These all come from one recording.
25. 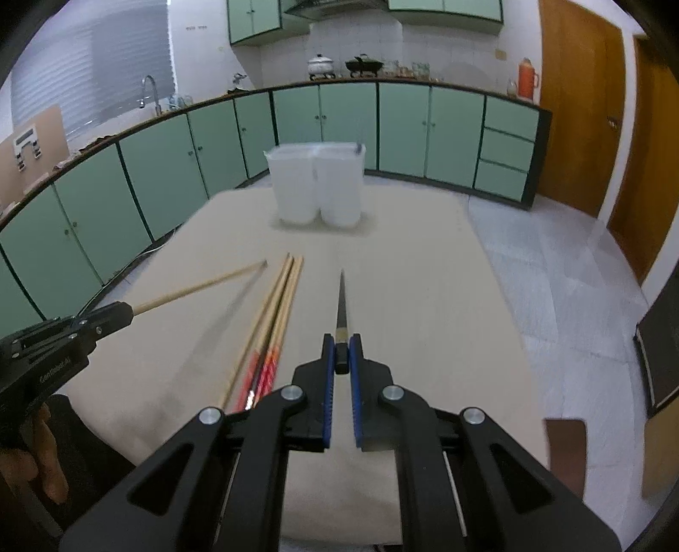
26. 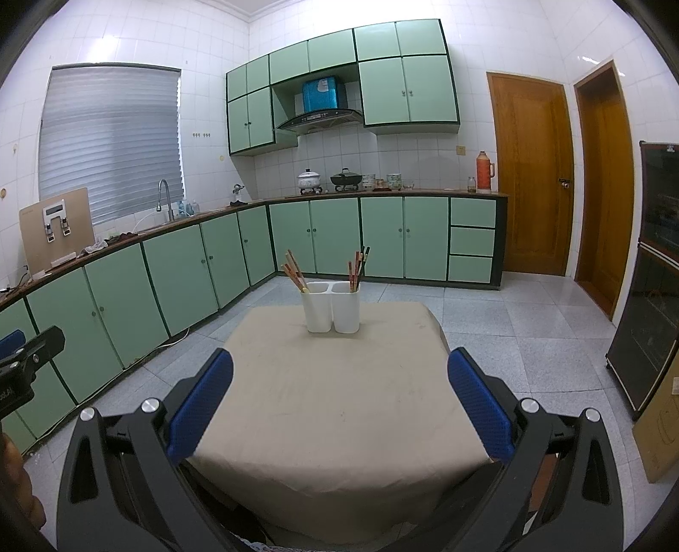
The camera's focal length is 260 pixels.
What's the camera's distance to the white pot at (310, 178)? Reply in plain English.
The white pot at (310, 178) is at a depth of 2406 mm.
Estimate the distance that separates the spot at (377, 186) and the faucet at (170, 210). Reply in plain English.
Measured in 3D, the distance from the spot at (377, 186) to the faucet at (170, 210) is 1792 mm.
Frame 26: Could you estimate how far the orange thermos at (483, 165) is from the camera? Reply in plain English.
The photo places the orange thermos at (483, 165) at a depth of 1758 mm.
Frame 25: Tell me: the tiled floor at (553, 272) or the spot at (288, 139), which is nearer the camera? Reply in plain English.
Of the tiled floor at (553, 272) and the spot at (288, 139), nearest the camera position is the tiled floor at (553, 272).
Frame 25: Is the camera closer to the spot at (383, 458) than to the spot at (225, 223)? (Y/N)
Y
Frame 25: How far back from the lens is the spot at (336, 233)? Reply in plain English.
The distance between the lens and the spot at (336, 233) is 412 mm.
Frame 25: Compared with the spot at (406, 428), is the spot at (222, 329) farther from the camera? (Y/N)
Y
